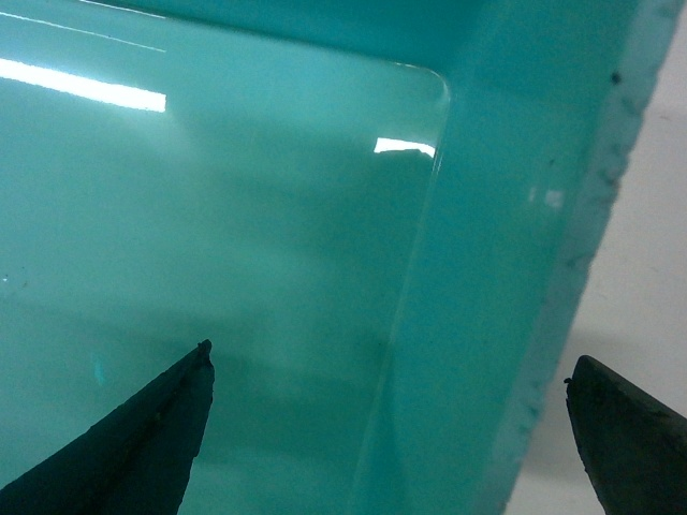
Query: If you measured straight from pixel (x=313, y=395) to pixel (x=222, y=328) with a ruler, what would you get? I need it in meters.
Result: about 0.039 m
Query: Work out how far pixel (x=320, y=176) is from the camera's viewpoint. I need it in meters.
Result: about 0.138 m
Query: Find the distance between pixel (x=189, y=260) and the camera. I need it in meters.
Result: about 0.147 m
